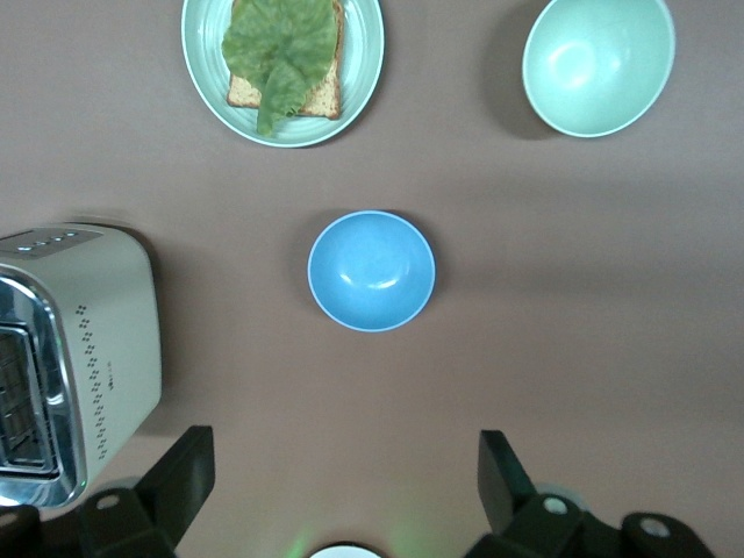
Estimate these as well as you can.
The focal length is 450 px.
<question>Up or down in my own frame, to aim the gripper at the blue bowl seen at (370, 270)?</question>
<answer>It's up in the gripper's frame.</answer>
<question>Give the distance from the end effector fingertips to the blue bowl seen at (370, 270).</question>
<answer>Looks like 366 mm.</answer>
